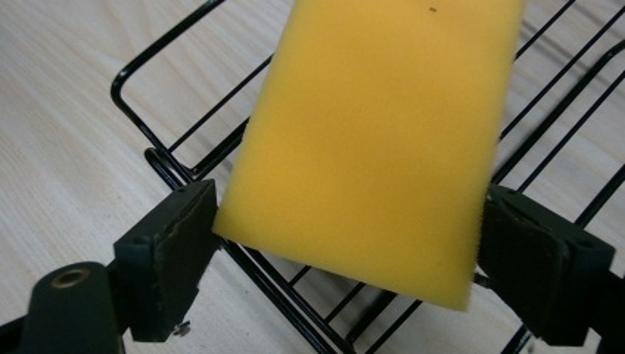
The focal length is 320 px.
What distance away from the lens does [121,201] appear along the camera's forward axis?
159mm

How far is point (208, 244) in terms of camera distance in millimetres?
86

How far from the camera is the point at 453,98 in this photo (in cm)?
9.0

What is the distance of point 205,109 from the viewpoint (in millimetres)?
168

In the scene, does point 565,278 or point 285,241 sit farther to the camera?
point 285,241

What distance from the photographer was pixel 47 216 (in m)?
0.159

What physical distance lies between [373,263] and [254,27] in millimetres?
150

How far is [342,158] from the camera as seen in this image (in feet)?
0.291

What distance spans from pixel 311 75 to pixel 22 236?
16.8 cm

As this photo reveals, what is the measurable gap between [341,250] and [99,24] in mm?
195

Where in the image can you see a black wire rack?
[183,158]

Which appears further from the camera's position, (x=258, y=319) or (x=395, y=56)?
(x=258, y=319)

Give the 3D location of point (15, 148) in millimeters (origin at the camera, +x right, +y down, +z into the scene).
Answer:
(-156, -15, 168)

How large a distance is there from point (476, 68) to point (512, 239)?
4.8cm

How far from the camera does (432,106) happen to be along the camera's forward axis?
0.090 m

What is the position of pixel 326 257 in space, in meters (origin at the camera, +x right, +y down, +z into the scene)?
(0.004, 0.022, 0.086)

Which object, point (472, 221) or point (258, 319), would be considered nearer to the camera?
point (472, 221)

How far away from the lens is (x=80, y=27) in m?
0.183

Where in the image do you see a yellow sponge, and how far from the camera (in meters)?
(376, 139), 0.089 meters
